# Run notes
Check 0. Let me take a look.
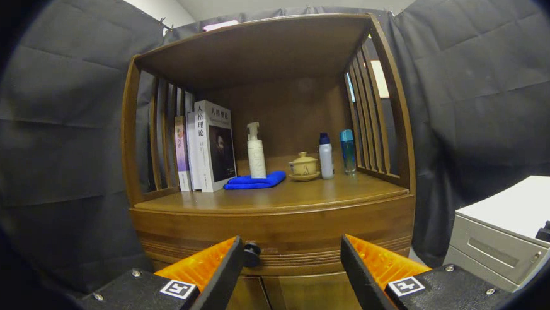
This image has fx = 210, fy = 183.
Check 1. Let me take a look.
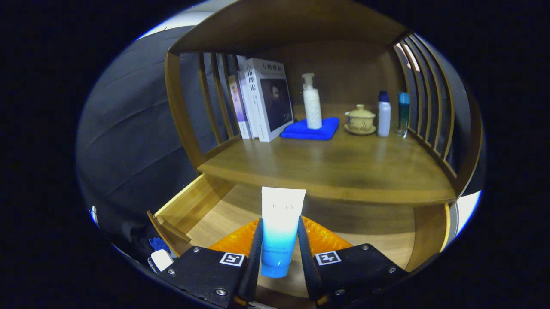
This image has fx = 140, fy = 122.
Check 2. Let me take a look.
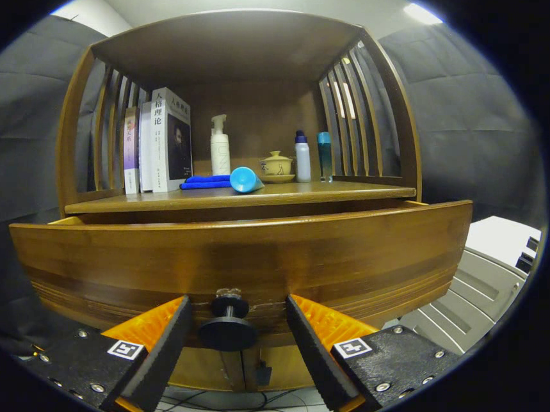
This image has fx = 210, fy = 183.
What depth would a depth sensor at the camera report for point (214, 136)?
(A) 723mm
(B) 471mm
(B)
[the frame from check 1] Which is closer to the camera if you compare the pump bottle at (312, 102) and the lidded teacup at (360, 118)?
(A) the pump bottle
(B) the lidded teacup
(B)
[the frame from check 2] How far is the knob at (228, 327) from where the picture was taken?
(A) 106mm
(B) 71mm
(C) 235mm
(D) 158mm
(A)
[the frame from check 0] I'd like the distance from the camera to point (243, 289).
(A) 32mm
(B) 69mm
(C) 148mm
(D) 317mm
(D)
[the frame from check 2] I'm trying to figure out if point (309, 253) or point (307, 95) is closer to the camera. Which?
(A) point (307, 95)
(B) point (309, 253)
(B)
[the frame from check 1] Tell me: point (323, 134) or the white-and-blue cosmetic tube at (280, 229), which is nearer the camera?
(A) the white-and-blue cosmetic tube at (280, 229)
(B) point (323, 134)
(A)
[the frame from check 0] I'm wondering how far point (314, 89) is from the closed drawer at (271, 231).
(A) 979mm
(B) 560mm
(B)
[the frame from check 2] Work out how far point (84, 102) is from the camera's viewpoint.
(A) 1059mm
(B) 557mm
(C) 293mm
(B)
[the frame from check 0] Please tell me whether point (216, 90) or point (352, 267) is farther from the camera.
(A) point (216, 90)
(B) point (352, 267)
(A)
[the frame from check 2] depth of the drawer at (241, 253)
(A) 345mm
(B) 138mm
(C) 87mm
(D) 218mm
(B)
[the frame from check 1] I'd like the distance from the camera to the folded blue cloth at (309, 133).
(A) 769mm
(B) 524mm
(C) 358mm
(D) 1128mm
(C)
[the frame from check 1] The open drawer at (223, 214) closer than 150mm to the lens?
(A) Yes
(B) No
(B)
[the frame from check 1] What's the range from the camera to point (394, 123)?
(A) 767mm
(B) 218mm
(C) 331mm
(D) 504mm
(C)
